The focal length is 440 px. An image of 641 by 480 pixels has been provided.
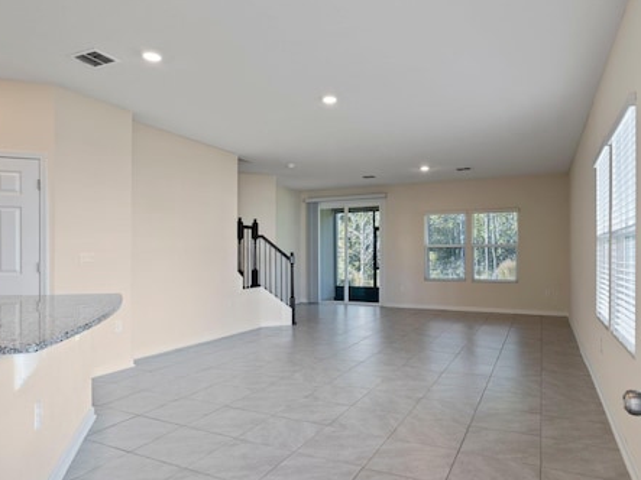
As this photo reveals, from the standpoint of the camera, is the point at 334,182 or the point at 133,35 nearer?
the point at 133,35

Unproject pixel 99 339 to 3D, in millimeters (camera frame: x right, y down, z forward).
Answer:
(-2219, 999, 4451)

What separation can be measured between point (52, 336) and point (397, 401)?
270 centimetres

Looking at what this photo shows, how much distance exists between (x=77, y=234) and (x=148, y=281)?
1.15 meters

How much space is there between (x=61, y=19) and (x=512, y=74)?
3422 mm

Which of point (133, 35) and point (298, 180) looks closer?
point (133, 35)

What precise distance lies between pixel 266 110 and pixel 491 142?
10.5ft

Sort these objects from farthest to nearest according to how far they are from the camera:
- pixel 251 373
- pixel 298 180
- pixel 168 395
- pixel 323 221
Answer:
pixel 323 221 > pixel 298 180 > pixel 251 373 > pixel 168 395

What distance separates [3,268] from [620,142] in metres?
4.98

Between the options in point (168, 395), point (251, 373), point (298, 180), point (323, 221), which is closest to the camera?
point (168, 395)

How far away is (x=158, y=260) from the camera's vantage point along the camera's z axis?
5396 millimetres

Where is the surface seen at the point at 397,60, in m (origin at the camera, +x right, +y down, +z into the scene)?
(0.60, -1.41, 3.54)

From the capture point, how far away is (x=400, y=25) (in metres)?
3.01

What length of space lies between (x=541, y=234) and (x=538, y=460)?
6.81 metres

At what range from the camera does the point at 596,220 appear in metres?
4.04

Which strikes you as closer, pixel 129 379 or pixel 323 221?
pixel 129 379

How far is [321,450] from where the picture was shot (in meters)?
2.69

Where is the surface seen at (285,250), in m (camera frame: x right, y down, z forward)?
(-0.79, 0.26, 10.19)

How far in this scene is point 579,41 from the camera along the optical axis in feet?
10.5

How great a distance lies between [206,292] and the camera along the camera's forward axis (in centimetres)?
614

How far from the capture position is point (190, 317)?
584 cm

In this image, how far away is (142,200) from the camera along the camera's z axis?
5.21 metres

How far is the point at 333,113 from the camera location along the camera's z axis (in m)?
4.86
